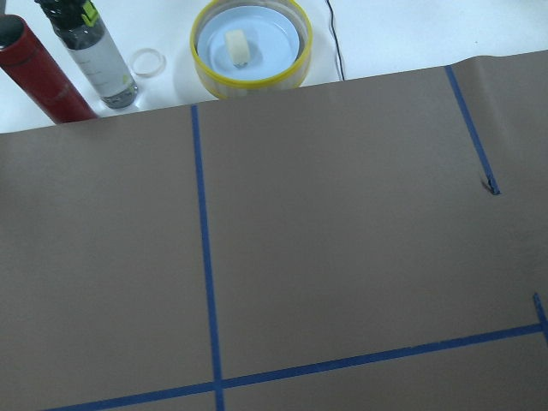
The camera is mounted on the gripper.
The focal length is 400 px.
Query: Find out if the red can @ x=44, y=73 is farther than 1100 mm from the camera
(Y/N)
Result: N.
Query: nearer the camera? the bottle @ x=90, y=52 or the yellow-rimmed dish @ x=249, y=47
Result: The bottle.
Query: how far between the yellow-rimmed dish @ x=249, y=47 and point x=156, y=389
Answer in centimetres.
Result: Approx. 53.7 cm.
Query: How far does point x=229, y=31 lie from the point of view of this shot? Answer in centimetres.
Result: Approx. 67.8 cm.
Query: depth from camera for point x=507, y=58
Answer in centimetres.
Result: Approx. 62.2 cm.
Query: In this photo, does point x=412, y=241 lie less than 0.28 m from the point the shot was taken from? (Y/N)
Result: N.
